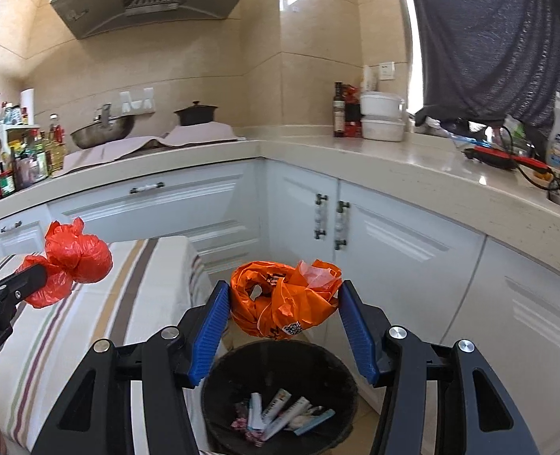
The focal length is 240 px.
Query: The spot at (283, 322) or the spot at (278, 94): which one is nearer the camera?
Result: the spot at (283, 322)
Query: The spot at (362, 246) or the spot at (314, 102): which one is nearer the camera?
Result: the spot at (362, 246)
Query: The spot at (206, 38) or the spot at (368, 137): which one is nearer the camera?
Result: the spot at (368, 137)
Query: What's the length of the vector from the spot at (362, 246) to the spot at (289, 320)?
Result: ~440 millimetres
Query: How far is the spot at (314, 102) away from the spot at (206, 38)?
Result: ~761 millimetres
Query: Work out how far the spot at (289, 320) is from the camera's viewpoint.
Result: ~102 millimetres
